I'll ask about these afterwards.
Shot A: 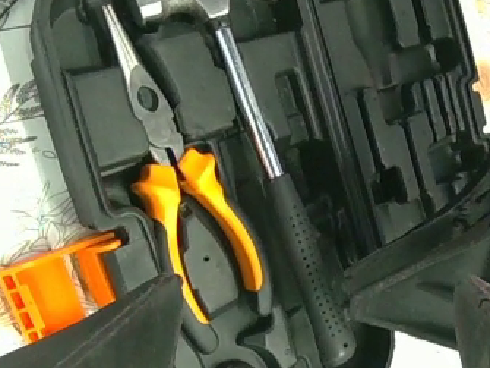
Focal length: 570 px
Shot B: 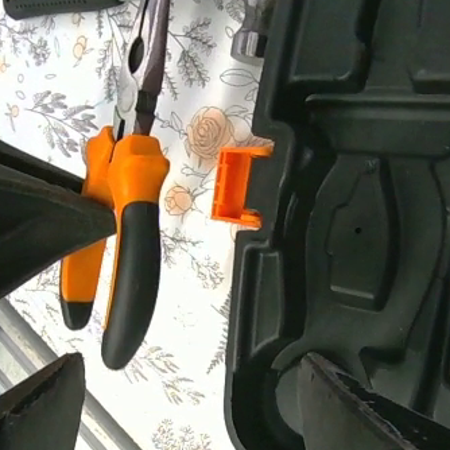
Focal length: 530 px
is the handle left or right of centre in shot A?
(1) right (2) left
1
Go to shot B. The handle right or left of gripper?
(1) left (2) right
1
